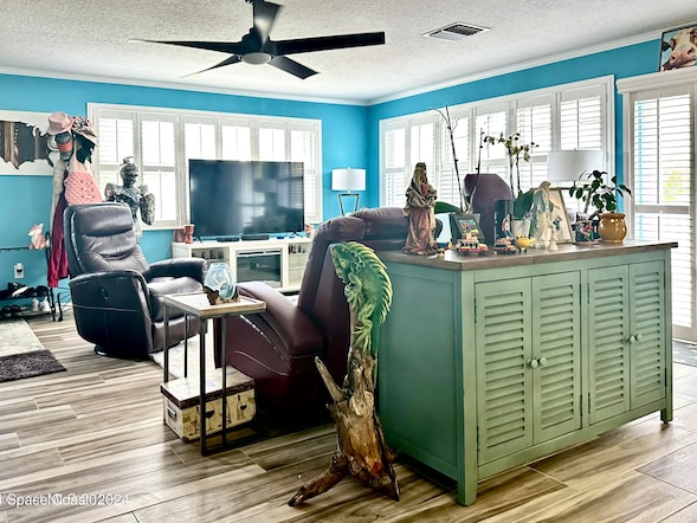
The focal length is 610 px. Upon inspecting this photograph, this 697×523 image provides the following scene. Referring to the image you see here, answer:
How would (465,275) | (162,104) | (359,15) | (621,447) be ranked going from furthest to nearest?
(162,104)
(359,15)
(621,447)
(465,275)

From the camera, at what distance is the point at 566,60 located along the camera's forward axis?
586 centimetres

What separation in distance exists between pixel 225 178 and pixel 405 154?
2370 mm

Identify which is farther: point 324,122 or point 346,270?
point 324,122

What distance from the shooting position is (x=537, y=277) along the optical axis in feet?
7.95

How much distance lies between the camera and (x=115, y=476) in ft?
8.19

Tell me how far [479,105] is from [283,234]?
290 centimetres

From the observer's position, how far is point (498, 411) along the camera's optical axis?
2343mm

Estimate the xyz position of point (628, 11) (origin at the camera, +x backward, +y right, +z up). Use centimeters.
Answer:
(-457, 207, 185)

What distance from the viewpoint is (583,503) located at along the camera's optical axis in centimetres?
226

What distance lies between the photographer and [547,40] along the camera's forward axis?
17.8 feet

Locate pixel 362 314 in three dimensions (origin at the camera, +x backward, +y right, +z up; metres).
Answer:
(-2.27, 0.05, -0.20)

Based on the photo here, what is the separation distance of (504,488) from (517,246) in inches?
38.7

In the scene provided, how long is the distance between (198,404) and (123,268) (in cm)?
235

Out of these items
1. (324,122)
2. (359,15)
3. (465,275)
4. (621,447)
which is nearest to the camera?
(465,275)

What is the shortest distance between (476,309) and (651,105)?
12.4ft

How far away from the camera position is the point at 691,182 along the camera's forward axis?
15.8 ft

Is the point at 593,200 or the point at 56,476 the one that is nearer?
the point at 56,476

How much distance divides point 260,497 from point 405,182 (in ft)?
20.2

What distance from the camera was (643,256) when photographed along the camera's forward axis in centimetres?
291

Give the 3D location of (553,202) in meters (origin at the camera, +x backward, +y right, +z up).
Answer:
(-2.87, 0.95, 0.27)

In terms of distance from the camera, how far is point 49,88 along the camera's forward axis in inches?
249

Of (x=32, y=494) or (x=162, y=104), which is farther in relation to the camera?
(x=162, y=104)
